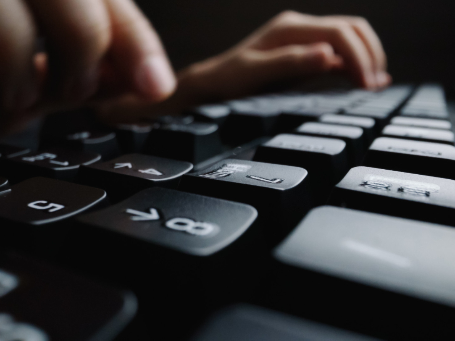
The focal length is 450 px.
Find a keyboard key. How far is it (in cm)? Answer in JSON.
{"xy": [174, 220], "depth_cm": 3.8}
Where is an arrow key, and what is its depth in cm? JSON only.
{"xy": [132, 174], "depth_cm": 4.9}
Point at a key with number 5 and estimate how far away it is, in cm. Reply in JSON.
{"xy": [23, 211], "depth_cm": 4.0}
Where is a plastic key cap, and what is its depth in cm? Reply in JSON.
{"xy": [405, 196], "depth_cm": 4.1}
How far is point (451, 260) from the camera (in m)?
0.032
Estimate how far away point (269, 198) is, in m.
0.043
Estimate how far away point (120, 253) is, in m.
0.036
